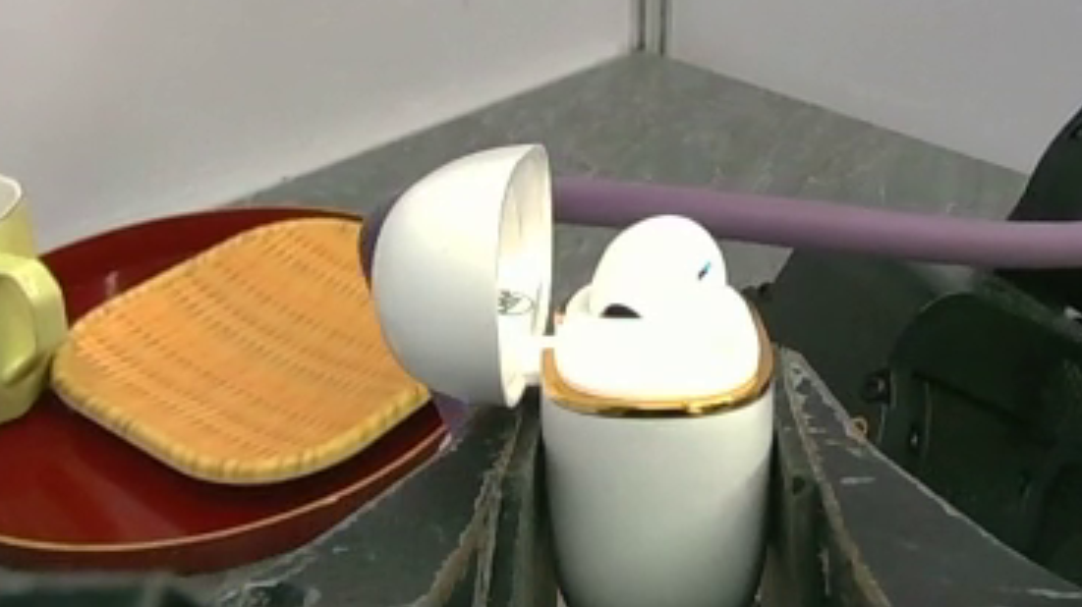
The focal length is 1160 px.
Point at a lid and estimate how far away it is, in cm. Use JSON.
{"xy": [464, 251], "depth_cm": 10.5}
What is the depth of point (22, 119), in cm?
69.8
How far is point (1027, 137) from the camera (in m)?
0.910
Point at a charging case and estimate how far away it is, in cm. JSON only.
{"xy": [658, 399], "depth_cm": 10.2}
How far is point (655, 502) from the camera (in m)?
0.103
